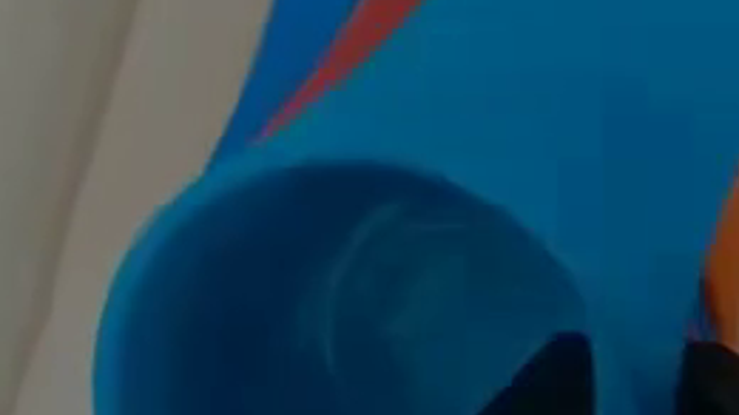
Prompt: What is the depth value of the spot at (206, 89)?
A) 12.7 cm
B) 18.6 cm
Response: B)

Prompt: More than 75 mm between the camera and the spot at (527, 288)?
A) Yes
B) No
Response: A)

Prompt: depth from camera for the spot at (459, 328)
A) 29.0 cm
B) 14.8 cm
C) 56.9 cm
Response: B)

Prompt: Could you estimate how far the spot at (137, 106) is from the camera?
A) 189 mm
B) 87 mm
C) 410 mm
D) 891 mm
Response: A)

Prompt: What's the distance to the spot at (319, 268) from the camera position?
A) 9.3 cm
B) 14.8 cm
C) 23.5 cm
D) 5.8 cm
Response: B)

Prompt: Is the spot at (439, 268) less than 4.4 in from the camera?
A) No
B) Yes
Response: A)

